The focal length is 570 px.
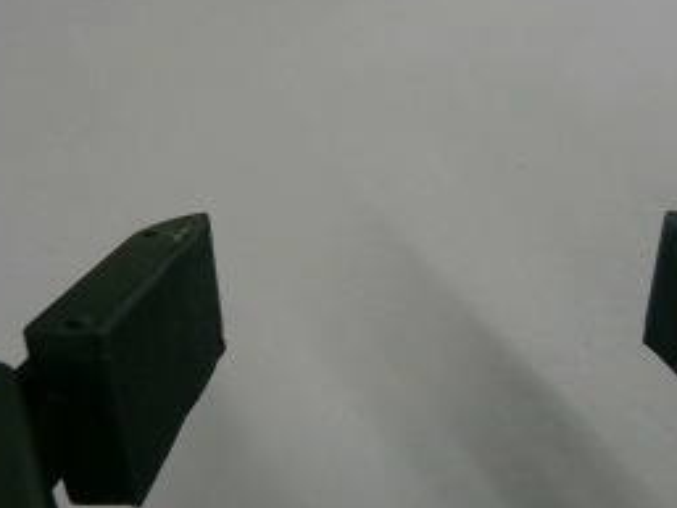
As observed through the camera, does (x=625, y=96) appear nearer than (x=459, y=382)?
No

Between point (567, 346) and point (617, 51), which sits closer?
point (567, 346)

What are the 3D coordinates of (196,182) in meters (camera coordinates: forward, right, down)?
(0.191, -0.046, -0.023)

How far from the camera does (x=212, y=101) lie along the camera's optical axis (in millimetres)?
208

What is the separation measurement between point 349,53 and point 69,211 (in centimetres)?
10.9

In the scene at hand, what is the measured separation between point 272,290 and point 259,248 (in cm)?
1.5

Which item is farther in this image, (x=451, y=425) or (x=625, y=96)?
(x=625, y=96)

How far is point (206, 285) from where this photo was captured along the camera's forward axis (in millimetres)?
103

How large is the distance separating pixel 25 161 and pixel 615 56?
0.676 feet

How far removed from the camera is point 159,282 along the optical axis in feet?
0.28

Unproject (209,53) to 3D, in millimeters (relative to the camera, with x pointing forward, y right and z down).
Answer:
(219, -48, -75)

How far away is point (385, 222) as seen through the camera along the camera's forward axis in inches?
6.75

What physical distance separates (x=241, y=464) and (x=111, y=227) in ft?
0.29

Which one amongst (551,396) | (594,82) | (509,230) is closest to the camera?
(551,396)

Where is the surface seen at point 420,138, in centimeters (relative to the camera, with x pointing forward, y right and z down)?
(18.4, 2.7, -3.8)

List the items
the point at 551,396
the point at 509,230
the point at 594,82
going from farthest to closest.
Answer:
the point at 594,82, the point at 509,230, the point at 551,396

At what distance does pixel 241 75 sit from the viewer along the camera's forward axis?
0.21m

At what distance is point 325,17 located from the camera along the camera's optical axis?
0.22 metres

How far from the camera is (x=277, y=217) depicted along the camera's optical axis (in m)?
0.18

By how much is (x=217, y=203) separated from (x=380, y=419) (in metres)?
0.09

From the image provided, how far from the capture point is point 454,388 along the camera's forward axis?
5.67 inches

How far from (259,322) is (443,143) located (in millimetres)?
80

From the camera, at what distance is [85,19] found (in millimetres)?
241
